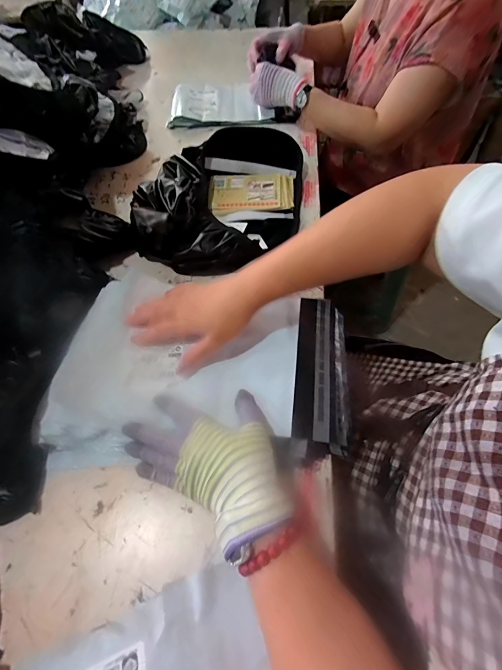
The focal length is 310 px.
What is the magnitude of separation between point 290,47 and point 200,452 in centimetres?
90.8

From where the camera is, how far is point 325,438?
35.7 centimetres

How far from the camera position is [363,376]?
0.66 metres

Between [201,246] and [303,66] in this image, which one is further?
[303,66]

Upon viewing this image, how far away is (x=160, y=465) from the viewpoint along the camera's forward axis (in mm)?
345

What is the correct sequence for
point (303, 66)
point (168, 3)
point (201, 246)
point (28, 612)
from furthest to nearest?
point (168, 3), point (303, 66), point (201, 246), point (28, 612)

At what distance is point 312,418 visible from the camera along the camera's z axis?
0.37 metres

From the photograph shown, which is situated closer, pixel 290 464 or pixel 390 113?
pixel 290 464

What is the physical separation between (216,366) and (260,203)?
0.33m

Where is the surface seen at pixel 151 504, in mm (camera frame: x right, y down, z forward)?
(-108, 184, 346)

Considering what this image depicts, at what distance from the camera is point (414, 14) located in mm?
541

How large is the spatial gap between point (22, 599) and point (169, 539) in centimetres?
14.3

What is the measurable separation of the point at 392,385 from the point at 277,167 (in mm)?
466

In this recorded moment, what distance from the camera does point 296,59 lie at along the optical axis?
2.969 feet

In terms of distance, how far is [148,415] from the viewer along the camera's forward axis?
14.59 inches

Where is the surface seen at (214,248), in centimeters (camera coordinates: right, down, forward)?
(-5.6, -13.2, 47.1)

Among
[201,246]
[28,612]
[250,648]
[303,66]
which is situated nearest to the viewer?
[250,648]

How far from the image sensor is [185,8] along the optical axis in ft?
3.94

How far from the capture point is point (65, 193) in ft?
1.65

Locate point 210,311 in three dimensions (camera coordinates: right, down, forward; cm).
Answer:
(-4.8, -2.9, 37.2)

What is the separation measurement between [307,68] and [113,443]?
3.493ft

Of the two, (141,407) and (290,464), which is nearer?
(290,464)

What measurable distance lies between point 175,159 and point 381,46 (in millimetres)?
481
